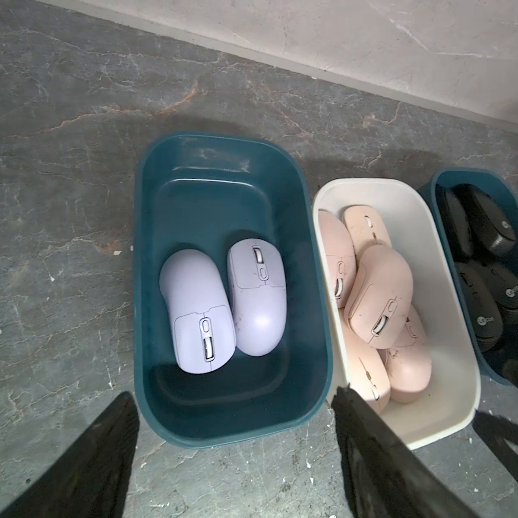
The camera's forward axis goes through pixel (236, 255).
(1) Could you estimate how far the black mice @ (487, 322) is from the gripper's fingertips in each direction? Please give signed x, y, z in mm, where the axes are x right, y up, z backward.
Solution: (279, -28, -228)
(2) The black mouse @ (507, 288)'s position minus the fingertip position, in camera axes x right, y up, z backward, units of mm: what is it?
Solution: (327, 4, -256)
